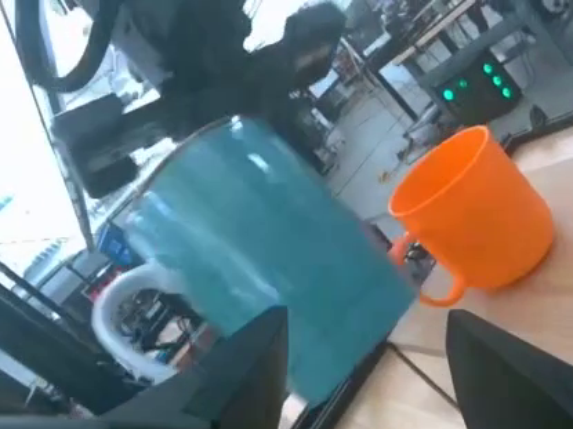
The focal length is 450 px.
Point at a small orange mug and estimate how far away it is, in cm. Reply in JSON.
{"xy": [467, 206], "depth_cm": 28.1}
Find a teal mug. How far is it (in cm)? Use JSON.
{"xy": [250, 242], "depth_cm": 18.9}
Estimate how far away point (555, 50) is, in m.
3.306
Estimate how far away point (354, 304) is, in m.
0.192
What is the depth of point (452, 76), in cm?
343.9
